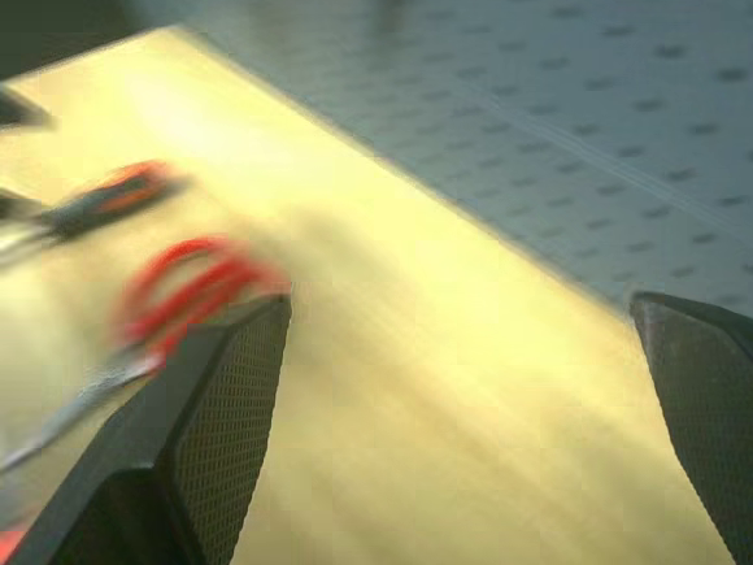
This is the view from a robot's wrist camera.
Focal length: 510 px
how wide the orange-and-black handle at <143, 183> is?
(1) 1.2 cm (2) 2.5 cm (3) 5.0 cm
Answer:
(2) 2.5 cm
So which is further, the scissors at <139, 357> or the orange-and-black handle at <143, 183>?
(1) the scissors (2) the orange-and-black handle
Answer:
(2) the orange-and-black handle
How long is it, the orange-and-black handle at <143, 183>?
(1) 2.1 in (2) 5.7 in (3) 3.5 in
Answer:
(3) 3.5 in
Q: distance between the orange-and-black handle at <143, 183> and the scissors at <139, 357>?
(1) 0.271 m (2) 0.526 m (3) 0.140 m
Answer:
(3) 0.140 m
